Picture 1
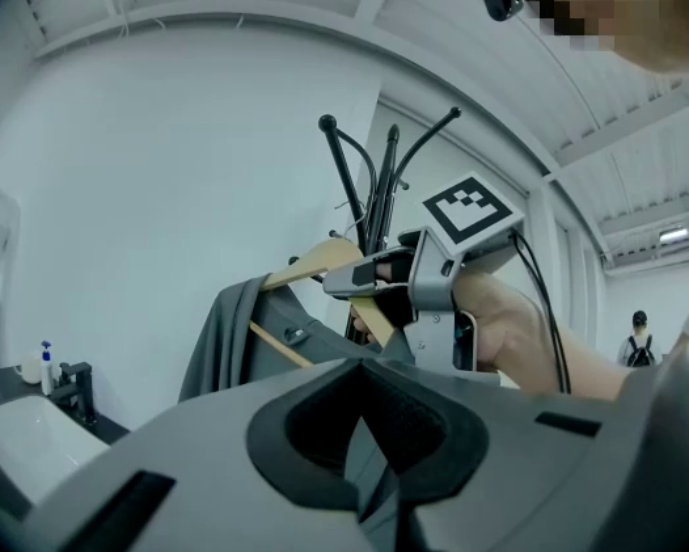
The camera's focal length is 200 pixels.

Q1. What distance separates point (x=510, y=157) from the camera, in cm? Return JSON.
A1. {"estimate_cm": 110}

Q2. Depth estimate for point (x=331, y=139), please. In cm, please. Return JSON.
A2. {"estimate_cm": 21}

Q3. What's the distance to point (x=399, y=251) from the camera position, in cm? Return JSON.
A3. {"estimate_cm": 16}

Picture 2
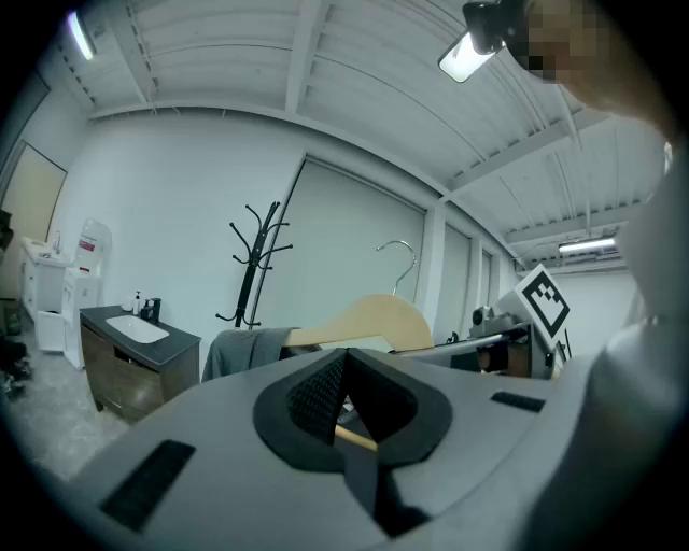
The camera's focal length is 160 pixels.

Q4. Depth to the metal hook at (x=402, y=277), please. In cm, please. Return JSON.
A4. {"estimate_cm": 168}

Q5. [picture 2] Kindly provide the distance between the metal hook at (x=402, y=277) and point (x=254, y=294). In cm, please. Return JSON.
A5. {"estimate_cm": 143}

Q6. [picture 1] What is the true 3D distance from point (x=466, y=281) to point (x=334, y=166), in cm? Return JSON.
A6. {"estimate_cm": 68}

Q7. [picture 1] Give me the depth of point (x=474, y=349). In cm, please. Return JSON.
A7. {"estimate_cm": 12}

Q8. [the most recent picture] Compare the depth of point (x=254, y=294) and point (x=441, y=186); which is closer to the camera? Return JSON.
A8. {"estimate": "point (x=254, y=294)"}

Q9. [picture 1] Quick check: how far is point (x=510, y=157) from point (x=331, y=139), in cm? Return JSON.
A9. {"estimate_cm": 175}

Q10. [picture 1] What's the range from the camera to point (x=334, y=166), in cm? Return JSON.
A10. {"estimate_cm": 66}

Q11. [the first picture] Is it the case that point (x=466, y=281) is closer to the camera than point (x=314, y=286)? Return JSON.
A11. {"estimate": true}

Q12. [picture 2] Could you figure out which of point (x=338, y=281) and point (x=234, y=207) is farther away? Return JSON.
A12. {"estimate": "point (x=338, y=281)"}

